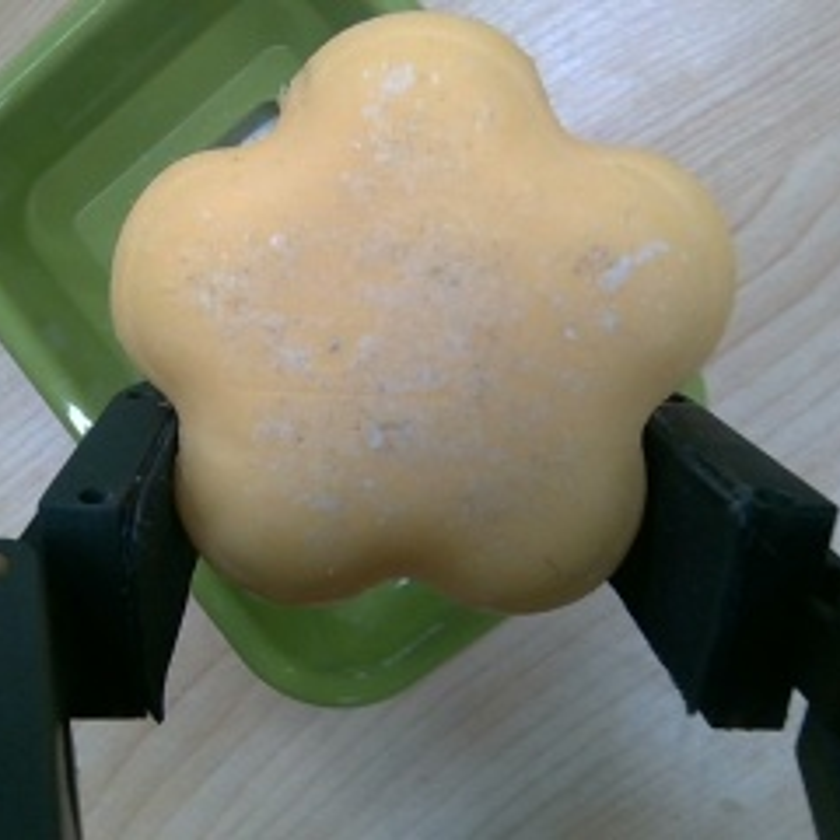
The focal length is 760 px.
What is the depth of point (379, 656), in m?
0.136
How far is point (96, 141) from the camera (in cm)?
14.3
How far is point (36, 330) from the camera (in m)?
0.134
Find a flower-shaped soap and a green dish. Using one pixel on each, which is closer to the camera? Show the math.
Flower-shaped soap: at (425, 281), depth ≈ 7.3 cm
Green dish: at (141, 85), depth ≈ 14.0 cm
Compare the depths: 7.3 < 14.0
Closer: flower-shaped soap
